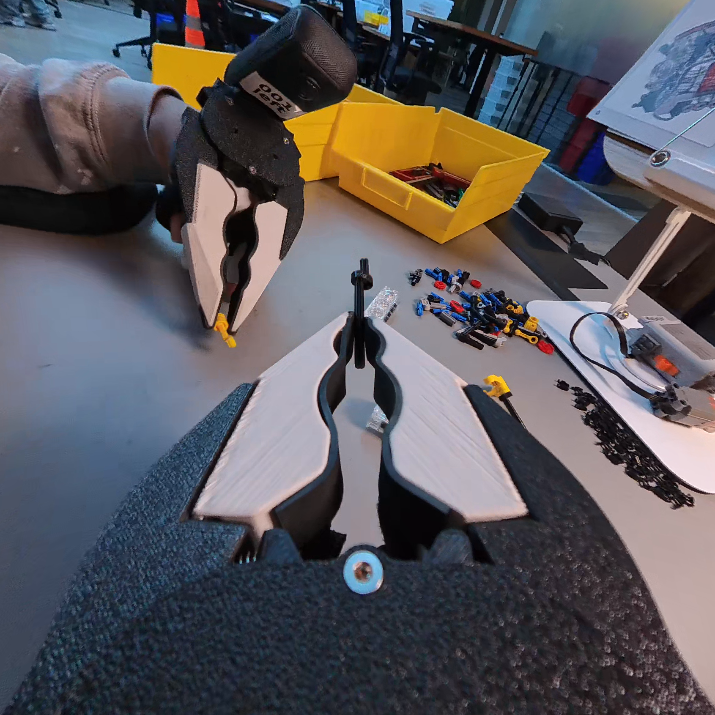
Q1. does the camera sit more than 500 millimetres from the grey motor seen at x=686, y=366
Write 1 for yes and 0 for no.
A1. 0

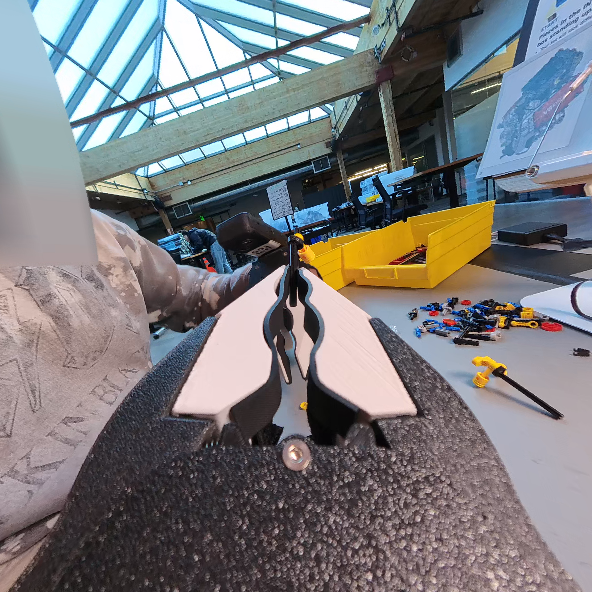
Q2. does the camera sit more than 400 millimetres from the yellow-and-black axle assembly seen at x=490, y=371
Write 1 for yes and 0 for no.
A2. 0

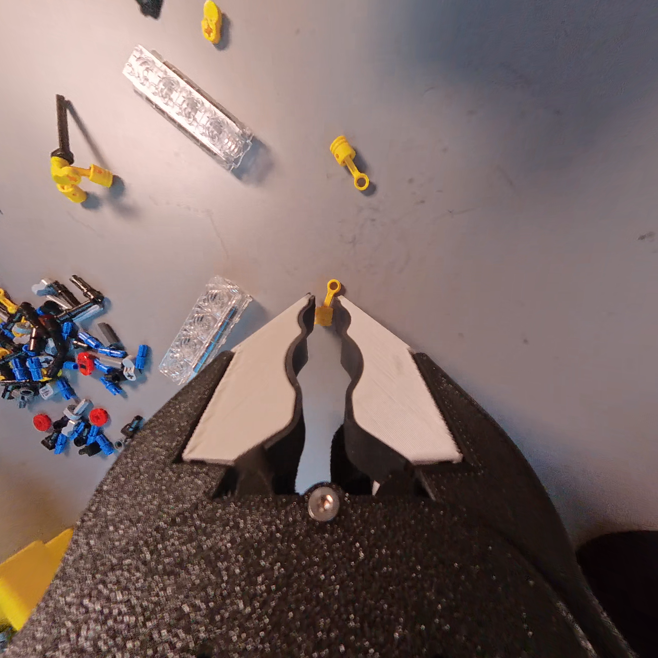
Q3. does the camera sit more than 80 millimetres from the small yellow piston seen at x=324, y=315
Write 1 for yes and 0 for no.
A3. 1

